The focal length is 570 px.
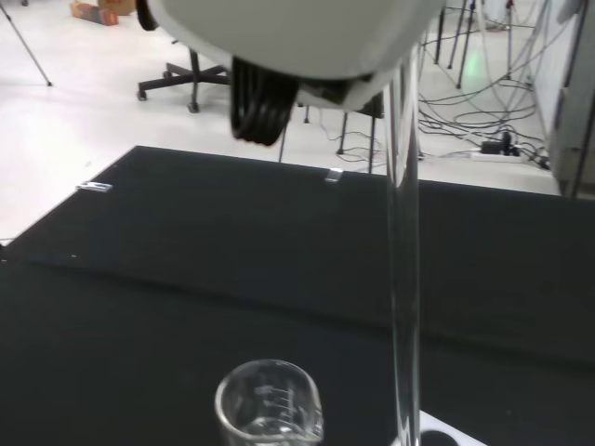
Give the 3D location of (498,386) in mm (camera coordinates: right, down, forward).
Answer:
(178, 146, 513)

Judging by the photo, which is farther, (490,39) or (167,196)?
(490,39)

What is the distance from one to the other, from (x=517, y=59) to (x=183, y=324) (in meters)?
3.44

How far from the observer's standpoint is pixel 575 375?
52.3 centimetres

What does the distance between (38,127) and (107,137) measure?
398 mm

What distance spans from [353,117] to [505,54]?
1.46 m

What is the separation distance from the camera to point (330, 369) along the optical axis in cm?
52.9

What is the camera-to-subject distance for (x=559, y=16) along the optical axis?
2.34 metres

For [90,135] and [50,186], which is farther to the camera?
[90,135]

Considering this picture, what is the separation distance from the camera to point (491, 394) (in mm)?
506

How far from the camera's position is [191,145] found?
8.882 ft

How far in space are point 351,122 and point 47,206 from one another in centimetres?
154.6

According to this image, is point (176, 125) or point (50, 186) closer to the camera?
point (50, 186)

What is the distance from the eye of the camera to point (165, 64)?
3.75m

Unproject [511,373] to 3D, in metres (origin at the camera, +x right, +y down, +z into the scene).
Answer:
(0.194, 0.138, 0.526)

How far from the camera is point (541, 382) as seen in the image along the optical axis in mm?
517

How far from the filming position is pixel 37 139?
2.75 meters
